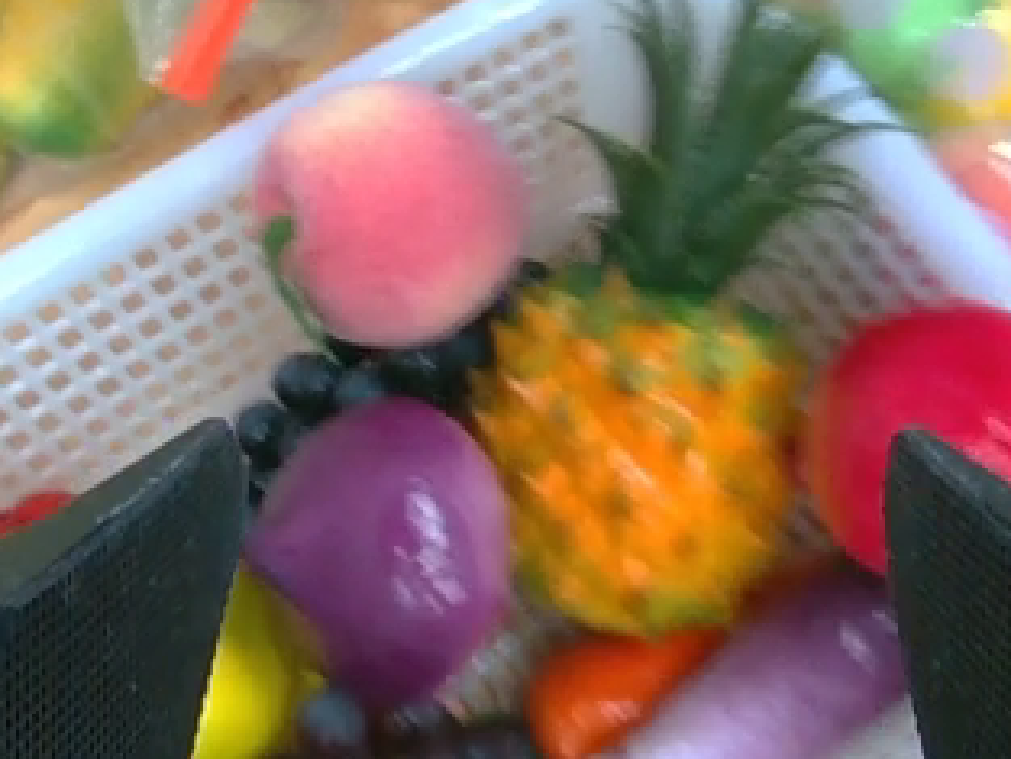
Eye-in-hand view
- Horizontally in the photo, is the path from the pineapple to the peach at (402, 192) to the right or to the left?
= left
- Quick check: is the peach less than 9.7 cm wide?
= Yes
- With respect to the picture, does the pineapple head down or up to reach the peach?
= up
